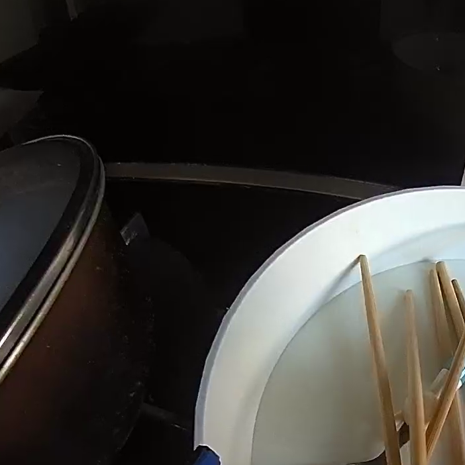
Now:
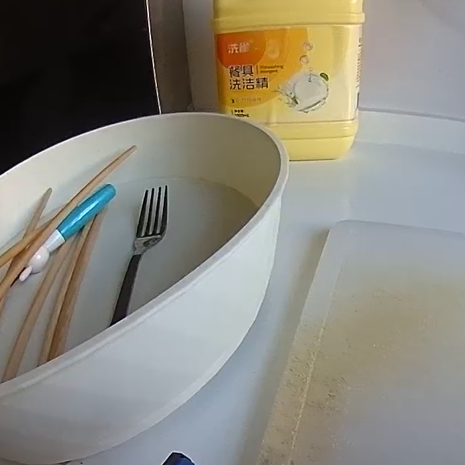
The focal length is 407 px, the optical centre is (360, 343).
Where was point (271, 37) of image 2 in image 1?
out of view
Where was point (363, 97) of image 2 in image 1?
out of view
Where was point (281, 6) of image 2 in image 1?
out of view
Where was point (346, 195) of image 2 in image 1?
out of view
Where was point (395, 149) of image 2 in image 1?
out of view
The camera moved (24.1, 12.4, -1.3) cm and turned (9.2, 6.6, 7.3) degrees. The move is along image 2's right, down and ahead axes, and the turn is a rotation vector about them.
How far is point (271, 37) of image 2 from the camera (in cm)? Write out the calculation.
In image 1: out of view, so can't triangulate
Estimated depth ≈ 27.2 cm
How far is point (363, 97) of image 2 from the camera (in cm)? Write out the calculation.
In image 1: out of view, so can't triangulate
Estimated depth ≈ 39.2 cm
